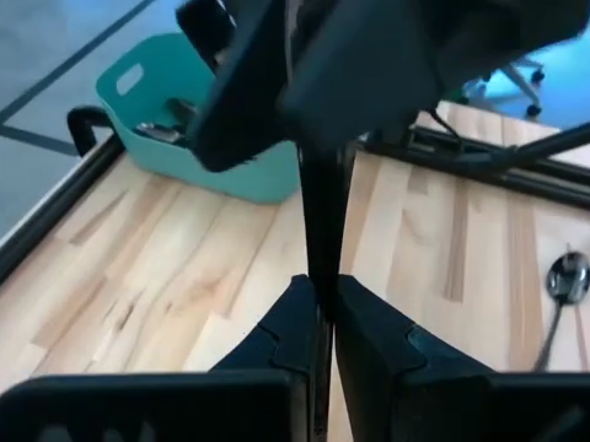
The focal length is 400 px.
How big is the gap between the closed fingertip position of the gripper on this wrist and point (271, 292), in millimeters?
346

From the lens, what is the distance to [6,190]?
1.613 m

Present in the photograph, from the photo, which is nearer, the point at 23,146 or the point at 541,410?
the point at 541,410

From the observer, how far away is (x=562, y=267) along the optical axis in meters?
0.488

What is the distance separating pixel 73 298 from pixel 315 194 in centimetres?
42.3

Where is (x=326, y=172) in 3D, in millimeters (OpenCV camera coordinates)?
(7, -11, 89)

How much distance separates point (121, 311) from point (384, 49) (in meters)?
0.421

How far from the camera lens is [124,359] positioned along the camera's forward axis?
0.389 meters

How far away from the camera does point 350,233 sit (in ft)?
1.672

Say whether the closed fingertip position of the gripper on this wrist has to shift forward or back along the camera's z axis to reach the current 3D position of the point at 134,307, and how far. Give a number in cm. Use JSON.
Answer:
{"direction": "forward", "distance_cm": 31.5}

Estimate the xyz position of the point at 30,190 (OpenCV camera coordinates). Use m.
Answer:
(-1.099, -0.125, 1.621)

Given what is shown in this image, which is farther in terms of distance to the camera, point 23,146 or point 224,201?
point 23,146

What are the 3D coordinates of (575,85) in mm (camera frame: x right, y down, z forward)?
(1640, -794, 2339)

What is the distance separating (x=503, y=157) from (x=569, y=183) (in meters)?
0.120

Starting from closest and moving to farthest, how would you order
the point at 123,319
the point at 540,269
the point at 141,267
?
the point at 123,319
the point at 141,267
the point at 540,269

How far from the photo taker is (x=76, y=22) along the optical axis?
8.341ft

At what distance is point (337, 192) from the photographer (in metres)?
0.092

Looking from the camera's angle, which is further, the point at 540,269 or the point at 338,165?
the point at 540,269

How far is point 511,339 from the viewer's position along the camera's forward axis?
0.433m

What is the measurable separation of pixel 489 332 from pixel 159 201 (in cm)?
42.7

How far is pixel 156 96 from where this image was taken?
0.587 meters

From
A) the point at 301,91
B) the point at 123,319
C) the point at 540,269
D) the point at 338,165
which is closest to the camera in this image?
the point at 301,91

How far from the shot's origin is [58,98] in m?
2.024

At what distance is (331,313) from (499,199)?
55.5 cm

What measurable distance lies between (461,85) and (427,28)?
0.016 m

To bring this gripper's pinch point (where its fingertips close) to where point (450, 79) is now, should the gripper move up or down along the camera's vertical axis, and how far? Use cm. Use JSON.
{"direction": "up", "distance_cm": 5.1}

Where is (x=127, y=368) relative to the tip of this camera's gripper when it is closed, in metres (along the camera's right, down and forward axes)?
(-0.172, 0.125, 0.273)
